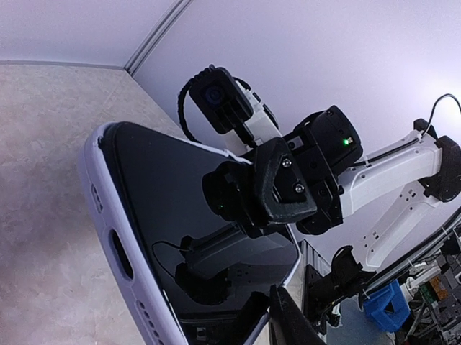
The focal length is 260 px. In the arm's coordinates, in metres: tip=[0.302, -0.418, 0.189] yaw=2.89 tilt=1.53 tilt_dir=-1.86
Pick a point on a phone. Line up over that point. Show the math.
Phone: pixel (180, 215)
Where the gripper would land: (234, 298)
Gap right in the picture ~ -0.042 m
Gap up in the picture ~ -0.001 m
Picture right, in the arm's axes = (cos(yaw), sin(yaw)) = (cos(2.89), sin(2.89)) = (-0.969, 0.249)
Picture up, in the arm's axes = (-sin(yaw), cos(yaw)) = (-0.249, -0.969)
Move = gap right * picture right + gap up * picture up = -0.042 * (-0.969, 0.249) + (-0.001) * (-0.249, -0.969) = (0.041, -0.009) m
New position = tip + move = (0.302, -0.418) + (0.041, -0.009) = (0.343, -0.427) m
Distance to move = sqrt(0.041**2 + (-0.009)**2) = 0.042 m
Lined up to begin with (within 0.02 m)? 0.042 >= 0.02, so no
